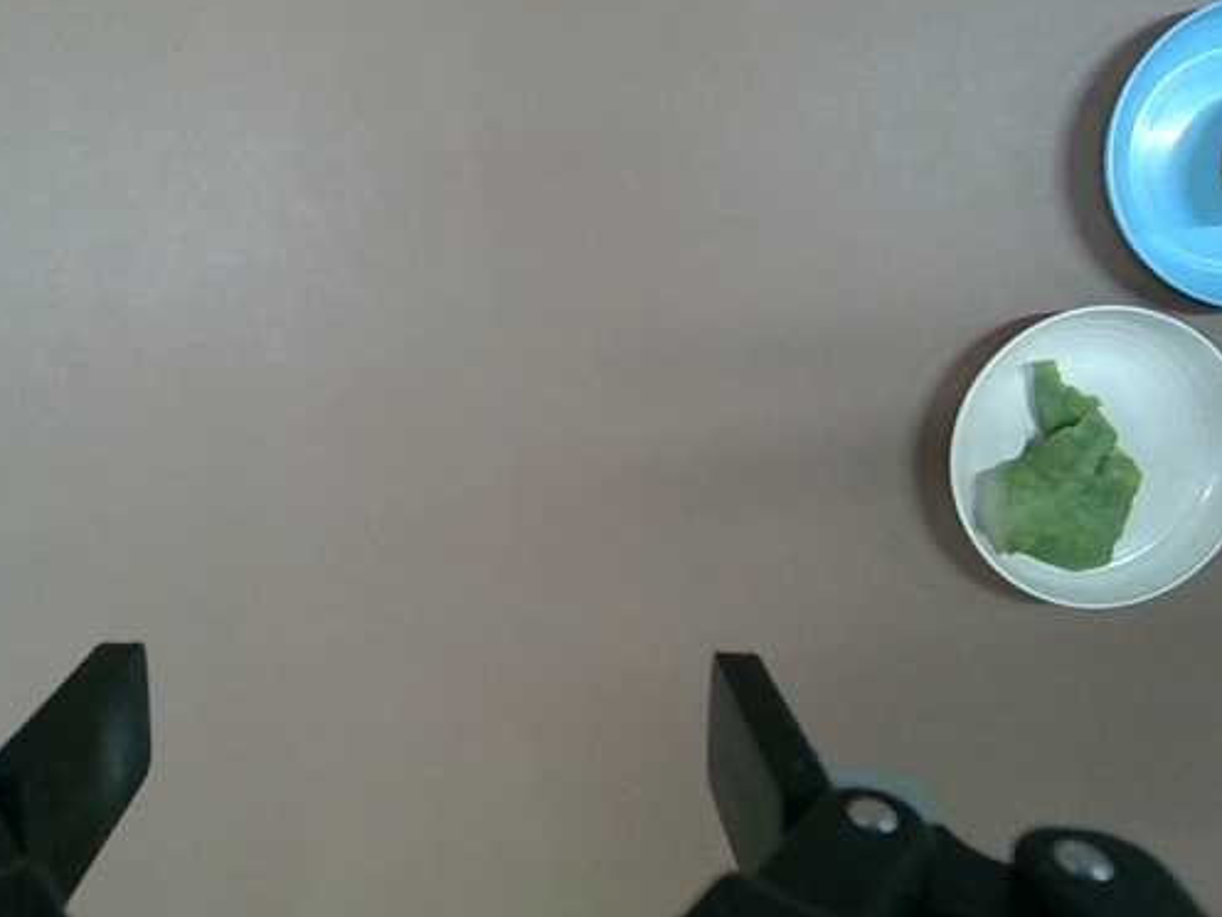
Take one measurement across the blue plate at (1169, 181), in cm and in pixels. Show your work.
Actual size ≈ 17.5 cm
Opposite edges: (1187, 16), (1187, 297)
Size in the image = 297 - 16 = 281 px
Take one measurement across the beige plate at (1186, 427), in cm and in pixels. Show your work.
Actual size ≈ 19.8 cm
Opposite edges: (1102, 306), (1102, 607)
Size in the image = 607 - 306 = 301 px
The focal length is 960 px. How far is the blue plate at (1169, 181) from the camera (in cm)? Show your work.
Depth = focal length · actual size / size in the image = 960 · 17.5 / 281 = 59.8 cm
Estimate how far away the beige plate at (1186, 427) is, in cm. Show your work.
Depth = focal length · actual size / size in the image = 960 · 19.8 / 301 = 63.1 cm
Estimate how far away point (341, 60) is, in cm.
61.0
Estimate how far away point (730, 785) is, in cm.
13.6
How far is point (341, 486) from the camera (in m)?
0.634
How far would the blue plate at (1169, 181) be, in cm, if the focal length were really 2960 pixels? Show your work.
Depth = focal length · actual size / size in the image = 2960 · 17.5 / 281 = 184.3 cm
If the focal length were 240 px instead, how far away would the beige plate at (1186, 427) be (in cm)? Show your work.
Depth = focal length · actual size / size in the image = 240 · 19.8 / 301 = 15.8 cm
